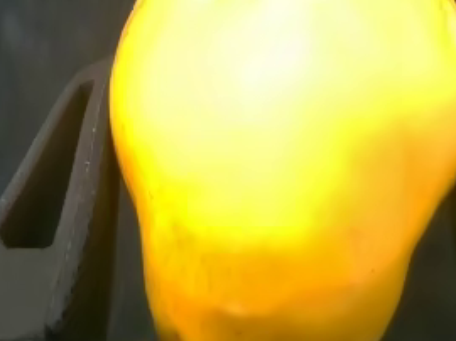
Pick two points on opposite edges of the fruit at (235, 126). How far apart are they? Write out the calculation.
Real size ≈ 5.7 cm
Edge pixels: (113, 67), (427, 220)
Size in the image = √((427 − 113)² + (220 − 67)²) = 349 px
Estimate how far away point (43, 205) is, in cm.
9.4
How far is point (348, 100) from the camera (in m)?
0.076
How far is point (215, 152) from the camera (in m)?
0.075
